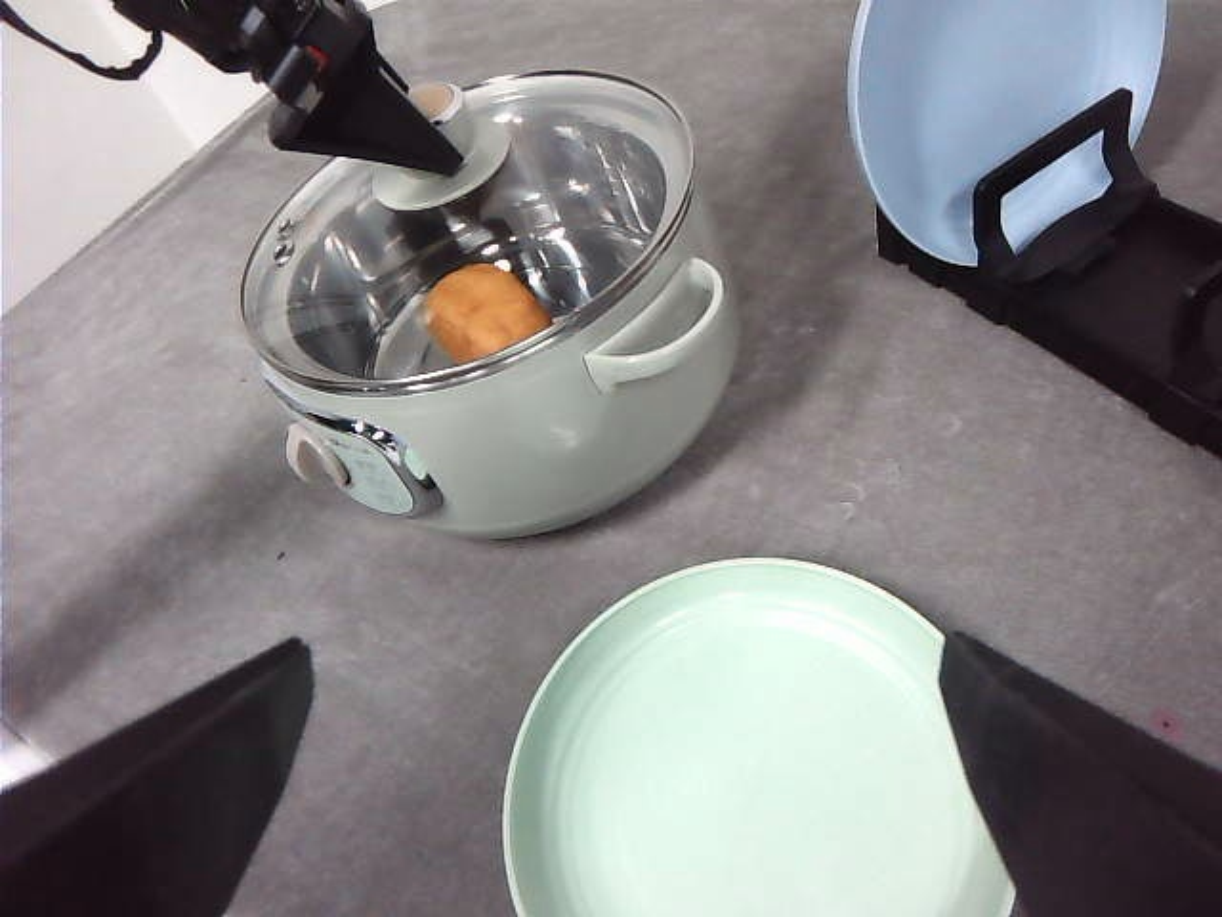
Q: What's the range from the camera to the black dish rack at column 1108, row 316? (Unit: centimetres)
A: Maybe 45 centimetres.
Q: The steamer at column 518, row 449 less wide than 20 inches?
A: yes
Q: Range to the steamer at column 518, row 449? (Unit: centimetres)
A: Close to 39 centimetres.
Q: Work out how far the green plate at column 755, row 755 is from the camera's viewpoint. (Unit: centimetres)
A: That's 36 centimetres.
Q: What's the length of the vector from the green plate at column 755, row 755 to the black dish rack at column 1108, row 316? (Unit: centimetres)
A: It comes to 29 centimetres.
